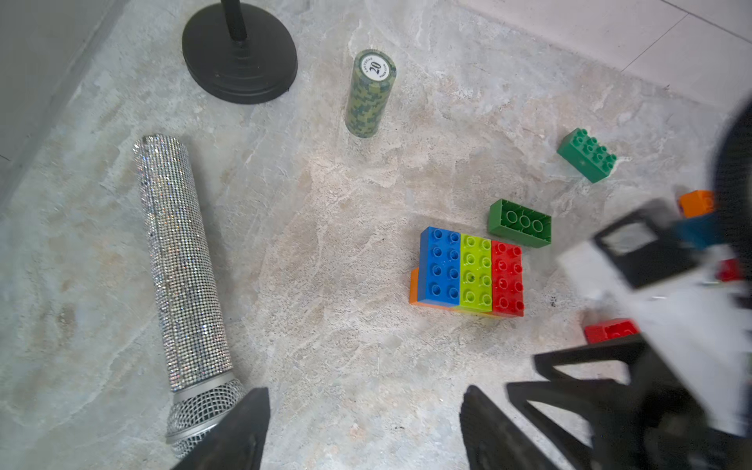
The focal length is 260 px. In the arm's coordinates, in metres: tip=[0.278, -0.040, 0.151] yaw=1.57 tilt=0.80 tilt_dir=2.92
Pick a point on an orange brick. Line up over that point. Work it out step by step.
Orange brick: pixel (414, 286)
Where the gripper would land: (330, 361)
Gap right in the image ≈ 0.075 m
Gap up in the image ≈ 0.060 m
Image right, in the arm's axes = (cos(yaw), sin(yaw)) = (cos(1.57), sin(1.57)) = (0.001, 1.000)
Image up, in the arm's axes = (-sin(yaw), cos(yaw)) = (-1.000, 0.001)
Move = gap right · image right + gap up · image up = 0.075 · (0.001, 1.000) + 0.060 · (-1.000, 0.001) = (-0.060, 0.075) m
Goal = tip + move = (0.278, -0.040) + (-0.060, 0.075) = (0.218, 0.035) m
Length of the move = √((-0.060)² + 0.075²) = 0.096 m
Lined up to begin with (within 0.02 m)? 0.096 ≥ 0.02, so no
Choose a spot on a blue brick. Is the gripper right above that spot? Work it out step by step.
Blue brick: pixel (441, 266)
Where the gripper would land: (330, 361)
Gap right in the image ≈ 0.090 m
Gap up in the image ≈ 0.072 m
Image right, in the arm's axes = (cos(yaw), sin(yaw)) = (cos(1.57), sin(1.57)) = (0.001, 1.000)
Image up, in the arm's axes = (-sin(yaw), cos(yaw)) = (-1.000, 0.001)
Move = gap right · image right + gap up · image up = 0.090 · (0.001, 1.000) + 0.072 · (-1.000, 0.001) = (-0.072, 0.090) m
Goal = tip + move = (0.278, -0.040) + (-0.072, 0.090) = (0.206, 0.050) m
Length of the move = √((-0.072)² + 0.090²) = 0.115 m
Lined up (within 0.02 m)? 0.115 ≥ 0.02, so no
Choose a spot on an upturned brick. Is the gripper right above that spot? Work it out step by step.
Upturned brick: pixel (521, 223)
Where the gripper would land: (330, 361)
Gap right in the image ≈ 0.203 m
Gap up in the image ≈ 0.128 m
Image right, in the arm's axes = (cos(yaw), sin(yaw)) = (cos(1.57), sin(1.57)) = (0.001, 1.000)
Image up, in the arm's axes = (-sin(yaw), cos(yaw)) = (-1.000, 0.001)
Move = gap right · image right + gap up · image up = 0.203 · (0.001, 1.000) + 0.128 · (-1.000, 0.001) = (-0.128, 0.203) m
Goal = tip + move = (0.278, -0.040) + (-0.128, 0.203) = (0.150, 0.163) m
Length of the move = √((-0.128)² + 0.203²) = 0.240 m
Lined up (within 0.02 m)? 0.240 ≥ 0.02, so no
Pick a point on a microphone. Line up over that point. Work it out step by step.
Microphone: pixel (183, 260)
Where the gripper would land: (330, 361)
Gap right in the image ≈ -0.112 m
Gap up in the image ≈ 0.069 m
Image right, in the arm's axes = (cos(yaw), sin(yaw)) = (cos(1.57), sin(1.57)) = (0.001, 1.000)
Image up, in the arm's axes = (-sin(yaw), cos(yaw)) = (-1.000, 0.001)
Move = gap right · image right + gap up · image up = -0.112 · (0.001, 1.000) + 0.069 · (-1.000, 0.001) = (-0.069, -0.112) m
Goal = tip + move = (0.278, -0.040) + (-0.069, -0.112) = (0.209, -0.152) m
Length of the move = √((-0.069)² + (-0.112)²) = 0.132 m
Lined up to begin with (within 0.02 m)? 0.132 ≥ 0.02, so no
